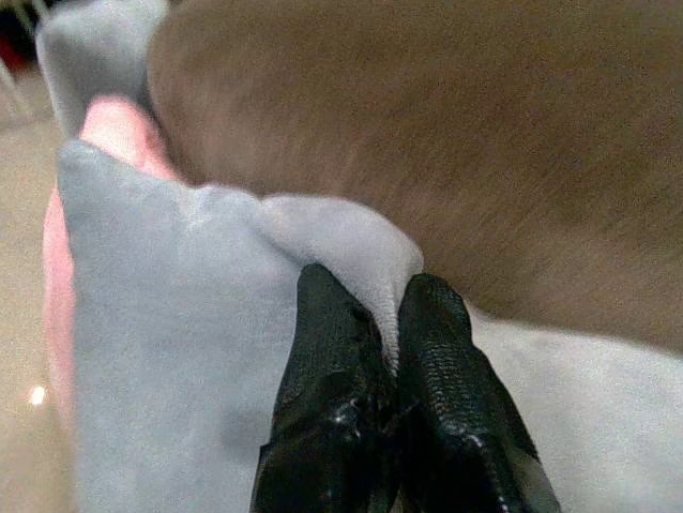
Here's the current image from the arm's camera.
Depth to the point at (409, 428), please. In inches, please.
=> 2.5 inches, roughly.
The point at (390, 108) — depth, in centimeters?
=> The depth is 18.7 centimeters.
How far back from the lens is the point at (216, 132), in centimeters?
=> Depth: 24.3 centimeters.
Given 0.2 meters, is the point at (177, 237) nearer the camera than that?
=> Yes.
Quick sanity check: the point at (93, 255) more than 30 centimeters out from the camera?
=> No.
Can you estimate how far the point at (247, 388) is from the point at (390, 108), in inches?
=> 5.2 inches
